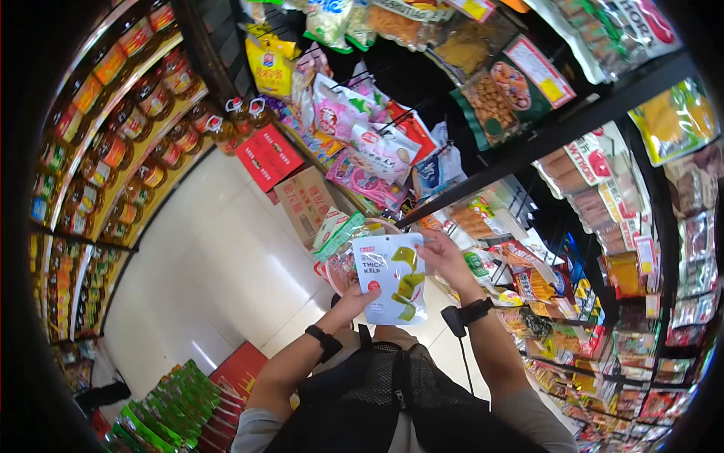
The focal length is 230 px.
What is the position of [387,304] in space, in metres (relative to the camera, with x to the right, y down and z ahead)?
(0.016, 0.181, 0.535)

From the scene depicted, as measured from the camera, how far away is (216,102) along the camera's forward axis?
1.135 metres

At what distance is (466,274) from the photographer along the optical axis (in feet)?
1.384

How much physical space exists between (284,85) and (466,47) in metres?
0.813

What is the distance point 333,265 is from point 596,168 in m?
0.778

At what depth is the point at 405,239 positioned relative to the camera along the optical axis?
0.510 meters

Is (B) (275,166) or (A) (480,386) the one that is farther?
(B) (275,166)

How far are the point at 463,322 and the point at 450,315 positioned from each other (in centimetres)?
3.1

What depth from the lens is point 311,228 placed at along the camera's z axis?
1.080 m

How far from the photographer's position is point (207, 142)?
3.714 feet

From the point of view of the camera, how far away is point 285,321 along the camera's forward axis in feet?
4.068

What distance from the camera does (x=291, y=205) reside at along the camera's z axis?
1071mm

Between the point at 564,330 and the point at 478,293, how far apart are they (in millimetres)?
731

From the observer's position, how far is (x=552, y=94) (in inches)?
7.71

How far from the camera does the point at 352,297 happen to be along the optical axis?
0.515 metres

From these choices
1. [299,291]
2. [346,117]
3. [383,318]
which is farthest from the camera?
[299,291]

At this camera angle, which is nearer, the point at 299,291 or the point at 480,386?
the point at 480,386

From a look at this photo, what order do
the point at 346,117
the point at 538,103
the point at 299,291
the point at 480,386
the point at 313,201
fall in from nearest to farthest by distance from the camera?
the point at 538,103
the point at 480,386
the point at 346,117
the point at 313,201
the point at 299,291

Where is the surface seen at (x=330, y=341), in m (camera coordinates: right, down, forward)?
(-0.110, 0.248, 0.458)

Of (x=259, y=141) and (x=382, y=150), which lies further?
(x=259, y=141)

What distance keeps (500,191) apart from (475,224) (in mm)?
126

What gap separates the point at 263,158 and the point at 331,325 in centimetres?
104.0

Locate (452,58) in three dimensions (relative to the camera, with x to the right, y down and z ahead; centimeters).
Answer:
(17.5, -41.4, 43.5)
